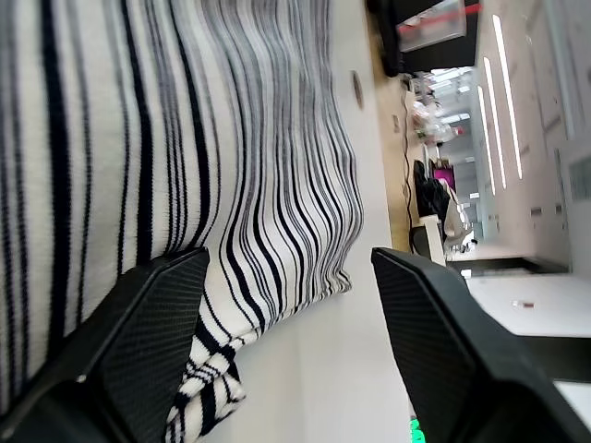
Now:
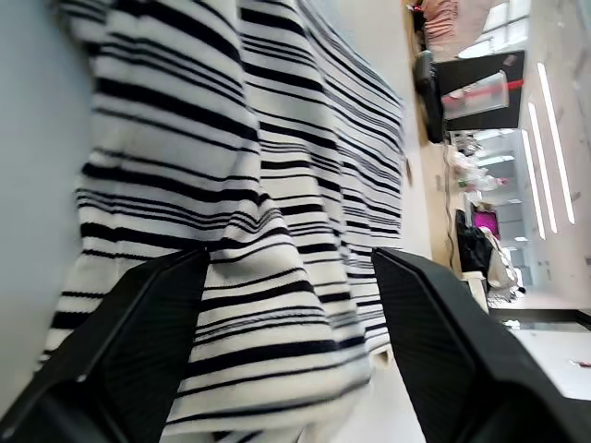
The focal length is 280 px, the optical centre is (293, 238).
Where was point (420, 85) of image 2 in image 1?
[372, 1]
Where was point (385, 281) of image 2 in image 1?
on the gripper
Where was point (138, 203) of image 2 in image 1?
out of view
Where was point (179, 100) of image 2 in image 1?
out of view
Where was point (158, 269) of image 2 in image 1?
on the gripper
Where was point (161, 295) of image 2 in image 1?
on the gripper
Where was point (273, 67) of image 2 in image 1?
out of view
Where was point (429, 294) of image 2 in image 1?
on the gripper
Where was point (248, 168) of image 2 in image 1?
out of view
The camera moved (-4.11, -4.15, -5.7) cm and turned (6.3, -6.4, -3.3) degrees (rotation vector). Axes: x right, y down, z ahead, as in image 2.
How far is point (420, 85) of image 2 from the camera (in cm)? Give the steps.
In image 1: (372, 1)
Lens distortion: small
With the camera's turn undone = (372, 1) rotated by (-6.3, 6.4, 3.3) degrees = (411, 47)
Disparity in y = 47 - 85 = -38 px
Pixels from centre = 47 - 238 = -191 px
Depth = (focal length · move down - pixels from centre · move ahead) / disparity = (280 · (-4.15) - (-191) · (-5.7)) / (-38) = (-1162 - 1088.7) / (-38) = -2250.7 / (-38) = 59.2 cm
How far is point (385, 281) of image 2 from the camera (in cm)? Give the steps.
In image 1: it moves with the camera, so can't triangulate
Estimated depth ≈ 8.5 cm
